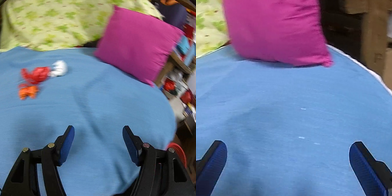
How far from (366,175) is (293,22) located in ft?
1.145

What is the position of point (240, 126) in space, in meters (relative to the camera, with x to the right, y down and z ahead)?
(-0.102, 0.055, 0.329)

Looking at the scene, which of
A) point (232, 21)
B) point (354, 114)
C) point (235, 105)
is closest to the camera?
point (354, 114)

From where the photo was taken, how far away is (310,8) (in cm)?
35.7

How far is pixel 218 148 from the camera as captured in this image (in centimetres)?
10.4

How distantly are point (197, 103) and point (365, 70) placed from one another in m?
0.428

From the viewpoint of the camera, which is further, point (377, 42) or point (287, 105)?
point (377, 42)

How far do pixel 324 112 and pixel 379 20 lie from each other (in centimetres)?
41.9

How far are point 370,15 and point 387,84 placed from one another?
0.411m

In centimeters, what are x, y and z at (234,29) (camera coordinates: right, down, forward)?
(-18.0, -20.8, 49.5)

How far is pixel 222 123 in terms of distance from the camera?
0.344 metres

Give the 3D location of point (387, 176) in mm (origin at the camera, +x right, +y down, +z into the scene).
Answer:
(48, 40, 76)

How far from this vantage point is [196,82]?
1.704ft

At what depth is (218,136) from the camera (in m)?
0.315

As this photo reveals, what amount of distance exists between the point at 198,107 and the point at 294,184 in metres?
0.308

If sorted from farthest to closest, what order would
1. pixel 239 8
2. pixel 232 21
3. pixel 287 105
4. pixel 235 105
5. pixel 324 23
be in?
pixel 324 23
pixel 232 21
pixel 239 8
pixel 235 105
pixel 287 105

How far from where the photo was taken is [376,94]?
34.1cm

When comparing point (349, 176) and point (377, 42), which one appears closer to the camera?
point (349, 176)

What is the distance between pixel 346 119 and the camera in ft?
1.002

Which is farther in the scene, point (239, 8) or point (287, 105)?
point (239, 8)

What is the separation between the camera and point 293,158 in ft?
0.858

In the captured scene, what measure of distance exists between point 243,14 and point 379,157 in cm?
45.1

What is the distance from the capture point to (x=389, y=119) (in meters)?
0.297
